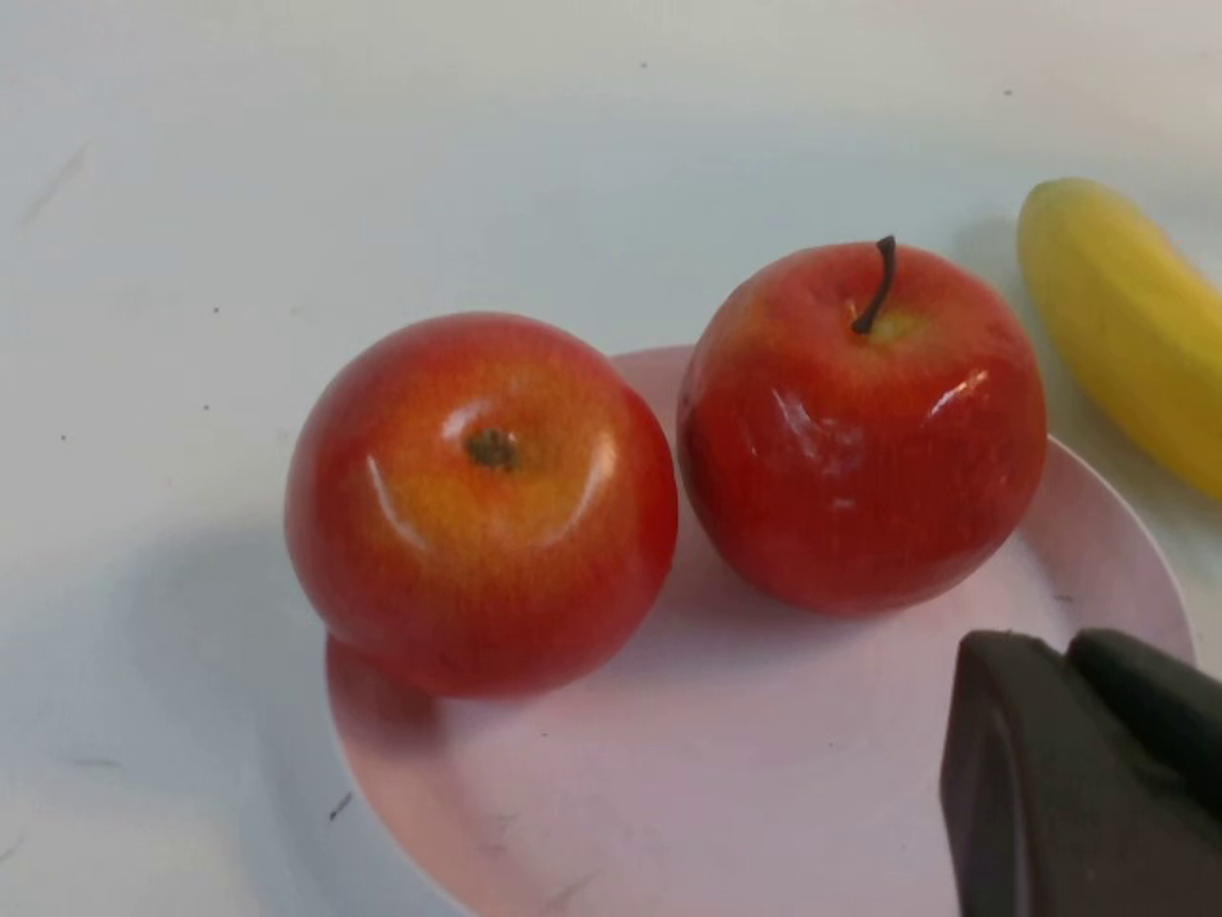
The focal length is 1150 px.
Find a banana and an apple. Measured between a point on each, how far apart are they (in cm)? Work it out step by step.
Banana: at (1131, 314), depth ≈ 25.6 cm
Apple: at (863, 438), depth ≈ 18.1 cm
Gap across the image ≈ 8.1 cm
Depth gap = 25.6 - 18.1 = 7.5 cm
Straight-line distance = √(gap across the image² + depth gap²) = √(8.1² + 7.5²) = 11.0 cm
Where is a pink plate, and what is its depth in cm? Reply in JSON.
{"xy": [739, 768], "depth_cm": 20.9}
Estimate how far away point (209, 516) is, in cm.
24.7
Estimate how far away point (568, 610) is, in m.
0.171
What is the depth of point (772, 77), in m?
0.355
